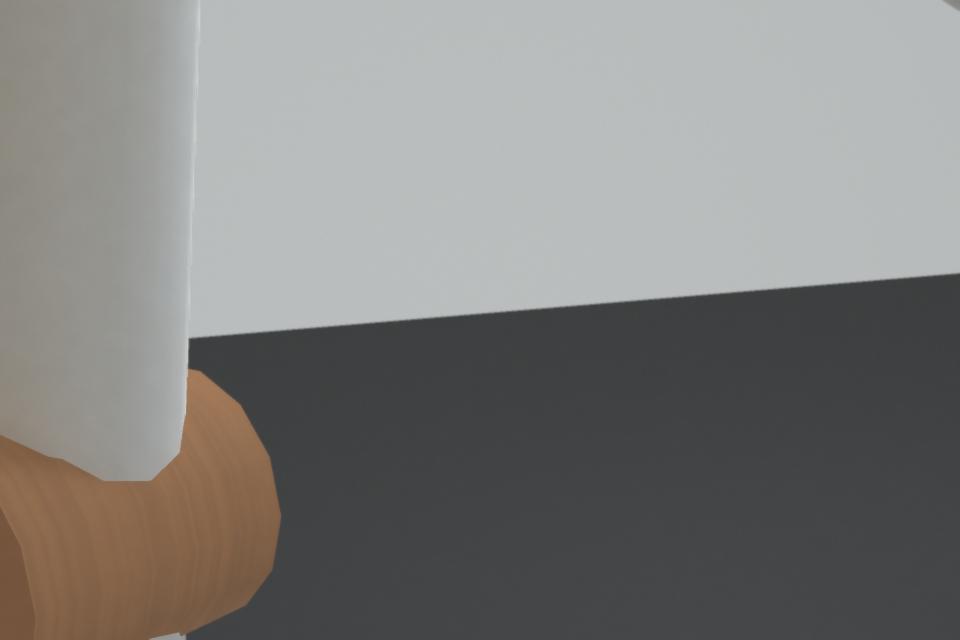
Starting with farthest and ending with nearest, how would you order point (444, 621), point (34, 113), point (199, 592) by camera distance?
point (444, 621)
point (199, 592)
point (34, 113)

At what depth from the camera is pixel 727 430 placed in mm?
3833

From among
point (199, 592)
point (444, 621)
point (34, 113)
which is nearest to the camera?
point (34, 113)

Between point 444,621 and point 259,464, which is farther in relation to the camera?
point 444,621

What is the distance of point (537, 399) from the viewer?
4124 mm

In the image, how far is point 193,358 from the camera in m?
4.561

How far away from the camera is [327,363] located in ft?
14.845

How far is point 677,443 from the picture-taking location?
12.144 ft

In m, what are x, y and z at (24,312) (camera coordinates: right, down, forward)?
(-0.117, -0.002, 0.345)

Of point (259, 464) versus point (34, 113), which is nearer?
point (34, 113)

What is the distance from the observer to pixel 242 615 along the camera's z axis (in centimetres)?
256.4

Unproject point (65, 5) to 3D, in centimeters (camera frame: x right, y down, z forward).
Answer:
(-10.1, -7.6, 32.5)

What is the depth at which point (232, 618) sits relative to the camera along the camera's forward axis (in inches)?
100.41

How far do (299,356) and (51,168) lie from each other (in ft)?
14.155

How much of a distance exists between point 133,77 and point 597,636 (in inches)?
89.80

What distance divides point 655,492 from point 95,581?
301.8cm

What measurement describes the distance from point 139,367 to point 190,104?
72 mm

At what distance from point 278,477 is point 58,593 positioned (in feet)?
10.050

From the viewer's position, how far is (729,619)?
2.585 meters

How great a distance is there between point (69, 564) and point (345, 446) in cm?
329.9

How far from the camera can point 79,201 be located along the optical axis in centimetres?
33.9

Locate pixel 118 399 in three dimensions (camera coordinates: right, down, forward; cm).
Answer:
(-9.6, 2.1, 35.8)
